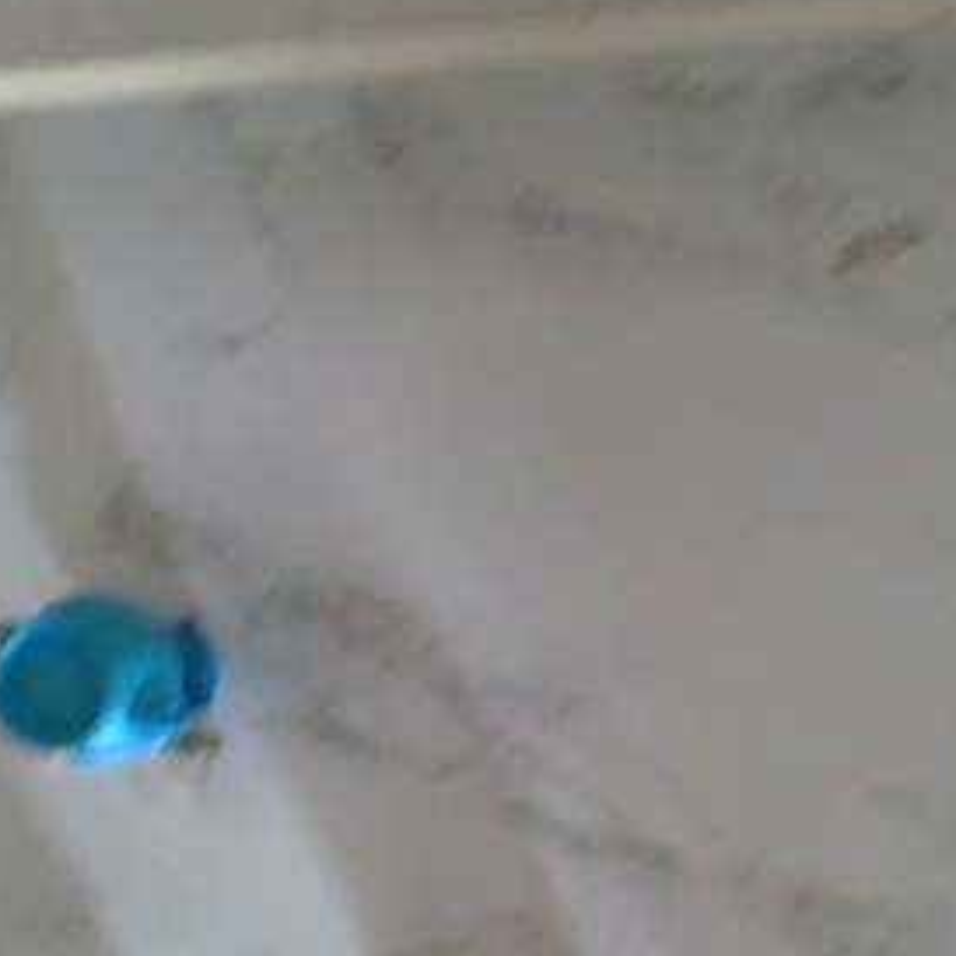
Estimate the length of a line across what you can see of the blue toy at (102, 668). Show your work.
True size ≈ 2.8 cm
Endpoints: (74, 762), (124, 598)
Apparent size = √((124 − 74)² + (762 − 598)²) = 171 px
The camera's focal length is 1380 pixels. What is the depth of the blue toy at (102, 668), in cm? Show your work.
Depth = focal length × true size ÷ apparent size = 1380 × 2.8 ÷ 171 = 22.6 cm
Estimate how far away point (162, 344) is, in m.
0.266
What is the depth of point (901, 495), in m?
0.219
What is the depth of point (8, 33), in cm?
20.3
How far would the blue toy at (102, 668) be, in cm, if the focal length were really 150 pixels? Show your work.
Depth = focal length × true size ÷ apparent size = 150 × 2.8 ÷ 171 = 2.5 cm
